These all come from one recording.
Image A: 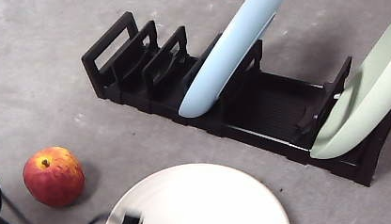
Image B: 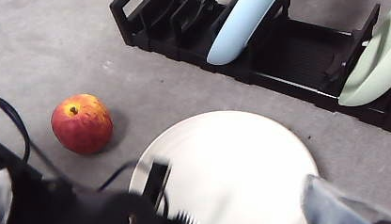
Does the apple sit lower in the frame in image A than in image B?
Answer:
yes
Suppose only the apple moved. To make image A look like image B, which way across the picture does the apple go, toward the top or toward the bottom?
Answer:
toward the top
